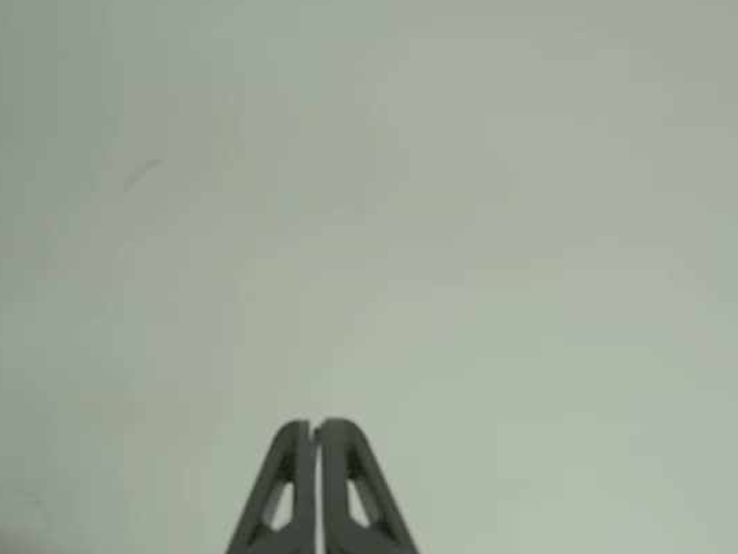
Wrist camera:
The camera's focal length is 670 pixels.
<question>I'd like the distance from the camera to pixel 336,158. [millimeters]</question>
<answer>537</answer>
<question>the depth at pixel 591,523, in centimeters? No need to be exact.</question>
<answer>72</answer>
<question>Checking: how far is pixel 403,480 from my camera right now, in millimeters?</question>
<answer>675</answer>
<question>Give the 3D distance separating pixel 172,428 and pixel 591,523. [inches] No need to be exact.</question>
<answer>18</answer>
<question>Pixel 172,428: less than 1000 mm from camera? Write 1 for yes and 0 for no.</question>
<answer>1</answer>
